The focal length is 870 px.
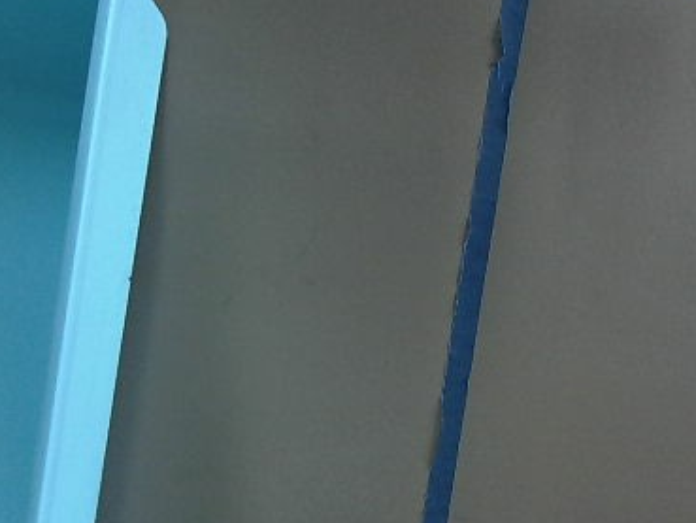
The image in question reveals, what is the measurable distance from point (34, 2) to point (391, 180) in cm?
14.6

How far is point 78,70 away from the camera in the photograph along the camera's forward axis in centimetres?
33.1

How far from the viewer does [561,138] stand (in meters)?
0.34

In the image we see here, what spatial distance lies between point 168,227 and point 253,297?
0.138ft

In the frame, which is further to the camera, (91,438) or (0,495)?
(0,495)

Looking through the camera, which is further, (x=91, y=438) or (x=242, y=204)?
(x=242, y=204)

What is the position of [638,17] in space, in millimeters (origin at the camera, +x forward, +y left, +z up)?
(332, -113, 95)

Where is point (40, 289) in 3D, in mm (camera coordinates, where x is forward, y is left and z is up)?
(339, 116, -11)

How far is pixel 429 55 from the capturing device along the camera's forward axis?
0.33 metres

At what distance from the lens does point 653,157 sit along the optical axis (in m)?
0.34

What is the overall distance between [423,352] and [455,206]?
0.195 feet

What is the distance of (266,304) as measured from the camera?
34.5 centimetres

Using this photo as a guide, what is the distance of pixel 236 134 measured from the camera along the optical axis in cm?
33.8

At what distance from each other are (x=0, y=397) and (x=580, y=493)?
0.23 meters

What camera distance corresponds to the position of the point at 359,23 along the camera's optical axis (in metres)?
0.33

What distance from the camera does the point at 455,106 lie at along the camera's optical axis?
1.103 feet

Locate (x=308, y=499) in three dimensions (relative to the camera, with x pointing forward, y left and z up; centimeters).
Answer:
(35.4, 1.6, -9.6)

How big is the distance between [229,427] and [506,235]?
0.13 metres

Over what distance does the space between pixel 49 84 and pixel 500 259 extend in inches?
7.20

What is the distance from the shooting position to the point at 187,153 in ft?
1.11
